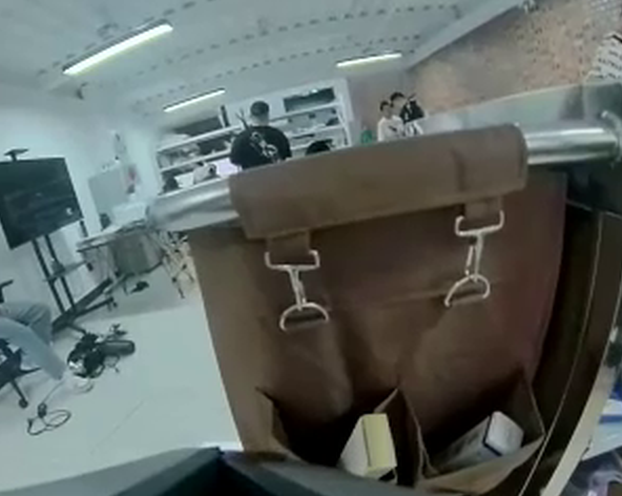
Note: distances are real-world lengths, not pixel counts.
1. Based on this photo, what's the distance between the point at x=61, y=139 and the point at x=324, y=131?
332.5 centimeters
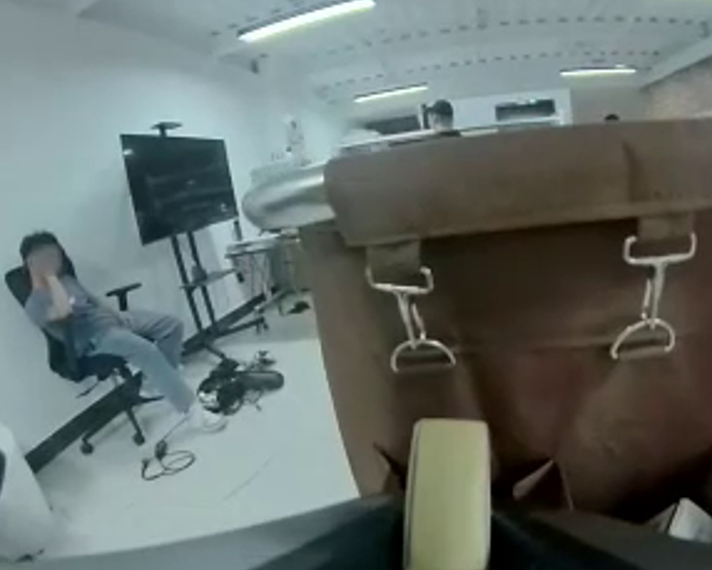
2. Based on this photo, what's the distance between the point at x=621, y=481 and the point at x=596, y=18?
462.3 centimeters
